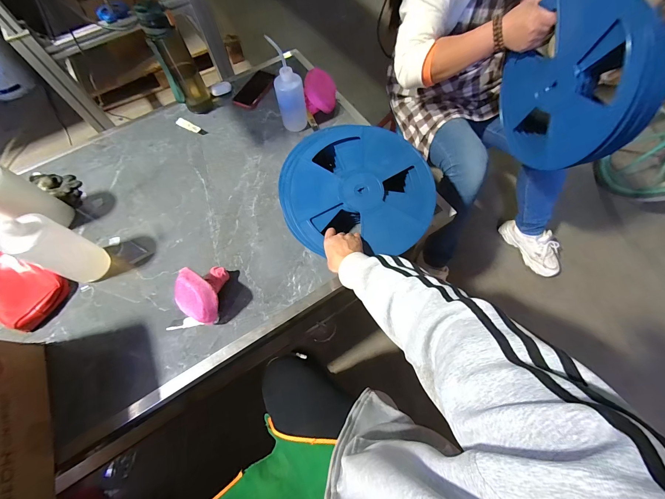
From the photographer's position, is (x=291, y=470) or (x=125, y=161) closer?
(x=291, y=470)

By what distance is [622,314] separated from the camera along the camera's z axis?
1.06m

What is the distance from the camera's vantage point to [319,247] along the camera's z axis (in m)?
0.62

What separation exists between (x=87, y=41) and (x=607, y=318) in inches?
80.85

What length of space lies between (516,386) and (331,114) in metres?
0.85

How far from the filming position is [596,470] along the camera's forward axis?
147 millimetres

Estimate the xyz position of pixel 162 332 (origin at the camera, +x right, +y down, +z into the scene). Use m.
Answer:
(-0.364, 0.177, 0.623)

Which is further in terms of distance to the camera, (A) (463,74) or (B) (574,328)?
(B) (574,328)

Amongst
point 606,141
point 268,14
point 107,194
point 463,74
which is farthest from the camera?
point 268,14

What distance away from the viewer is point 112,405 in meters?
0.60

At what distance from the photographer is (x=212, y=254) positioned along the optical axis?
2.294ft

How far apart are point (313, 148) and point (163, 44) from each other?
18.41 inches

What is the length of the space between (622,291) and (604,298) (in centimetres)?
6.2

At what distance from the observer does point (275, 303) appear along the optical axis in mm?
637

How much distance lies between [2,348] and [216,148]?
0.62m

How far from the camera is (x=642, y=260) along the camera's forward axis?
117.8 centimetres

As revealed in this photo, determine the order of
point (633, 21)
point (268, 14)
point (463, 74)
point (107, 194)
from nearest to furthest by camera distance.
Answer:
point (633, 21), point (107, 194), point (463, 74), point (268, 14)

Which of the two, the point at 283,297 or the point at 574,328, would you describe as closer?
the point at 283,297

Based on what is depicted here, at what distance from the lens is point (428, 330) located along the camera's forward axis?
0.34 m

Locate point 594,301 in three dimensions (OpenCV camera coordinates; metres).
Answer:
(1.004, 0.198, 1.118)

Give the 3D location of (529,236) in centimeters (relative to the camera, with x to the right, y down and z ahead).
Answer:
(71.7, -4.8, 106.1)

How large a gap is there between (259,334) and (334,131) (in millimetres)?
491

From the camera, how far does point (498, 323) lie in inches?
11.43
